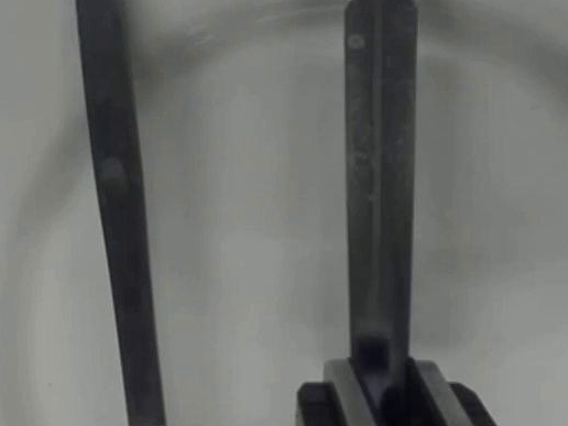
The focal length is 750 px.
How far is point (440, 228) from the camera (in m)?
0.18
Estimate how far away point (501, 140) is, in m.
0.18
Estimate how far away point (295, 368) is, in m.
0.19
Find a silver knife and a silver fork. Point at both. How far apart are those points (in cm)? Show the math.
Silver knife: pixel (124, 233), depth ≈ 17.8 cm
Silver fork: pixel (381, 177), depth ≈ 16.4 cm
Difference across the image ≈ 5.9 cm
Depth difference = 17.8 - 16.4 = 1.4 cm
Distance = √(difference across the image² + depth difference²) = √(5.9² + 1.4²) = 6.1 cm
